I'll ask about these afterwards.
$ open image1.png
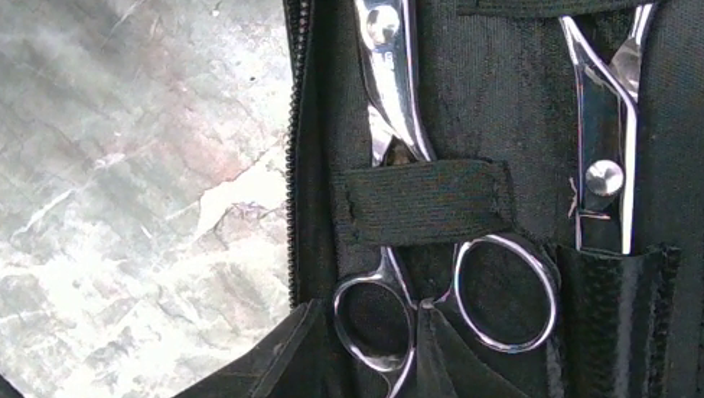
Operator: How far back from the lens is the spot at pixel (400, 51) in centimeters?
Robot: Approx. 13.7 centimetres.
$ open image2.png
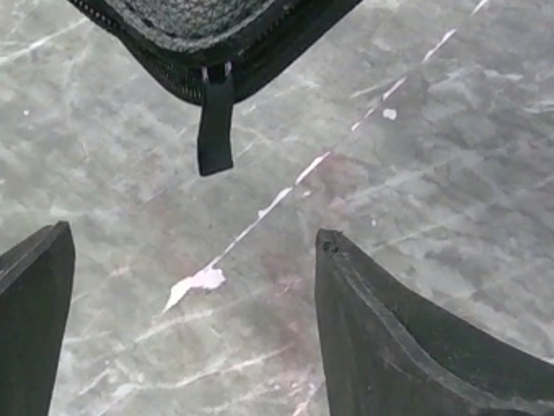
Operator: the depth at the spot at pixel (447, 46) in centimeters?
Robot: Approx. 38.3 centimetres.
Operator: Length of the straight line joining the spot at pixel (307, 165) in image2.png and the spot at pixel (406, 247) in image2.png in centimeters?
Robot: Approx. 6.5 centimetres.
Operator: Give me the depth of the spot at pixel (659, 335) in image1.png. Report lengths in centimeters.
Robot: Approx. 13.0 centimetres.
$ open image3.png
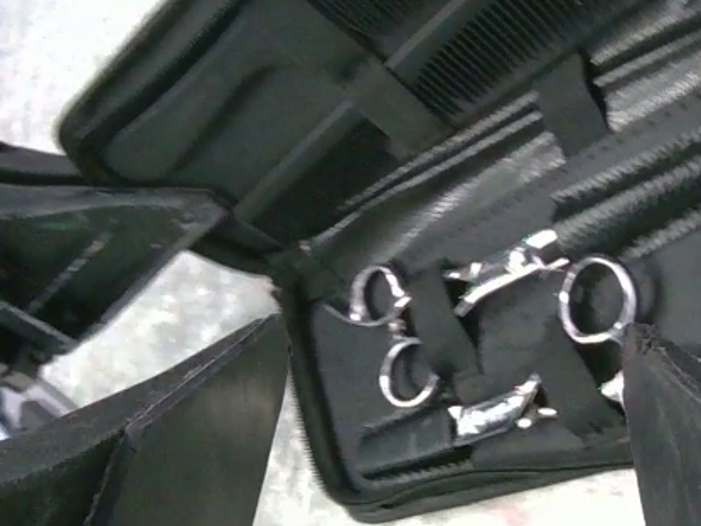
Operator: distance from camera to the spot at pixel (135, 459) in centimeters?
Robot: Approx. 9.1 centimetres.
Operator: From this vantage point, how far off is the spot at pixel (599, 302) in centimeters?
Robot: Approx. 20.8 centimetres.
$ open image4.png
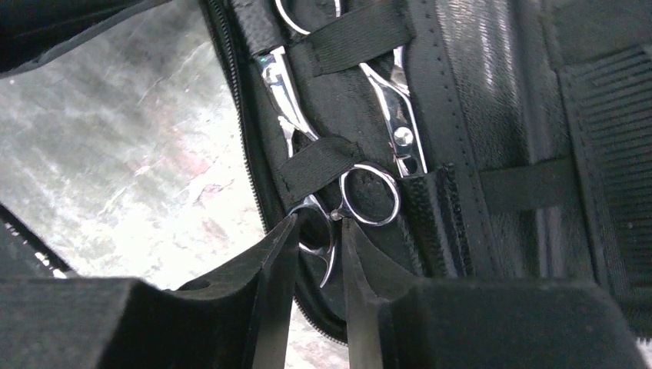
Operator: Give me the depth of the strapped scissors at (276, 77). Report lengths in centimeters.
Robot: Approx. 14.1 centimetres.
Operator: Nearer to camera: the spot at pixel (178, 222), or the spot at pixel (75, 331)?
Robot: The spot at pixel (75, 331).
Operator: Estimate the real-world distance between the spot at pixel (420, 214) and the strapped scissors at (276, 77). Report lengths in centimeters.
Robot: Approx. 8.3 centimetres.
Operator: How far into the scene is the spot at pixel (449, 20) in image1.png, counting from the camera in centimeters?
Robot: Approx. 13.3 centimetres.
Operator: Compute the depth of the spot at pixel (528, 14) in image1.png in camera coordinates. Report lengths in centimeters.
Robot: Approx. 12.3 centimetres.
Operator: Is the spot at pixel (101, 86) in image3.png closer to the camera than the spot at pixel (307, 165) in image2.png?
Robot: Yes.
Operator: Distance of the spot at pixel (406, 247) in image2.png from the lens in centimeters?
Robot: Approx. 34.7 centimetres.
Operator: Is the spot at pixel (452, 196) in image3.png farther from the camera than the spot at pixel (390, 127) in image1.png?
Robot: Yes.
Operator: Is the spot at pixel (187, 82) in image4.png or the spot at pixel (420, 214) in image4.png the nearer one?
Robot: The spot at pixel (420, 214) in image4.png.
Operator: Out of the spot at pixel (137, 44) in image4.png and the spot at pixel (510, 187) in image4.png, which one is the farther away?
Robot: The spot at pixel (137, 44) in image4.png.
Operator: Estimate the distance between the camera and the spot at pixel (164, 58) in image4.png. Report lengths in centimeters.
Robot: Approx. 16.1 centimetres.
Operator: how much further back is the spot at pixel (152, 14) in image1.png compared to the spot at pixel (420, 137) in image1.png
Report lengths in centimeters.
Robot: Approx. 2.5 centimetres.
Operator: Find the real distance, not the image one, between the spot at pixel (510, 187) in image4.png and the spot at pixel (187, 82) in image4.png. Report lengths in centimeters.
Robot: Approx. 15.2 centimetres.
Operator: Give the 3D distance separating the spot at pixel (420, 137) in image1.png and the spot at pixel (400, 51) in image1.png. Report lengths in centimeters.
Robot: Approx. 1.9 centimetres.
